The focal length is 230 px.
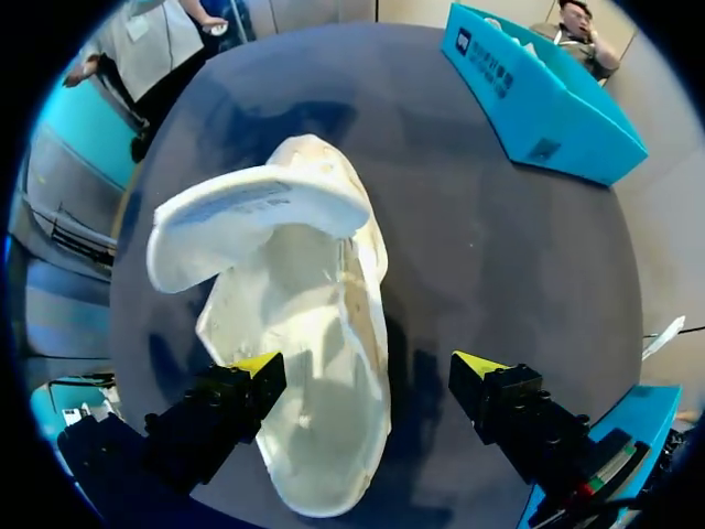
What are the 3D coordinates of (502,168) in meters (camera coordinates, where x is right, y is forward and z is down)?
(0.174, 0.241, -0.133)

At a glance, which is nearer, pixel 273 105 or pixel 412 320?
pixel 412 320

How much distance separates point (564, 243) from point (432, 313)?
212mm

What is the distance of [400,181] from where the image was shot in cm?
23.3

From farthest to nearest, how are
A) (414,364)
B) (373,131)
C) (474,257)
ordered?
(373,131)
(474,257)
(414,364)

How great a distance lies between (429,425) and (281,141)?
0.36 meters

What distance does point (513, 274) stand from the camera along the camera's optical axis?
8.30 inches

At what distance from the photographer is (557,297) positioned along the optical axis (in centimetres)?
20.5

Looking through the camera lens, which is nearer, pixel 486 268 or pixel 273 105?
pixel 486 268

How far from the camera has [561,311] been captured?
0.20m

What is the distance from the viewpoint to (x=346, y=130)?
250 mm

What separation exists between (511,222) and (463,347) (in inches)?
5.93

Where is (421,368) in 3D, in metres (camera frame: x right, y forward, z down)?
(0.048, 0.192, 0.088)

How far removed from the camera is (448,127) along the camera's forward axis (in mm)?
254

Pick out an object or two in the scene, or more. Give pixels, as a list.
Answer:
- tongue [259, 215]

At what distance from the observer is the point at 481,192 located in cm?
23.2

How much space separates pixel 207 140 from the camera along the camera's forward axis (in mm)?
256

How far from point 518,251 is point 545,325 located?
0.09m
